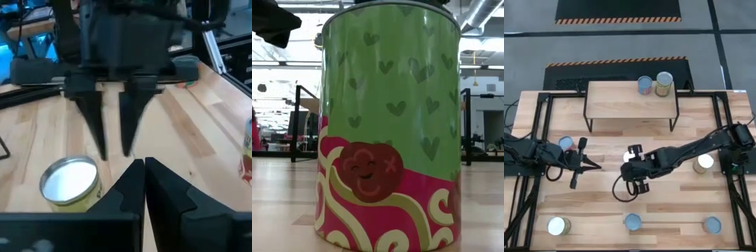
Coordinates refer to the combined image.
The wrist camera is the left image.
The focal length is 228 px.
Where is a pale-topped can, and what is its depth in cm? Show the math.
Location: (71, 182)
Opposite edges: (39, 187), (99, 182)
Size in the image = √((99 - 39)² + (187 - 182)²) = 60 px
True size ≈ 6.7 cm
Distance = focal length · true size / size in the image = 228 · 6.7 / 60 = 25.5 cm
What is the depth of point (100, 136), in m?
0.23
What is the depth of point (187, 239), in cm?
5.5
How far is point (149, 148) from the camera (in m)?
0.42
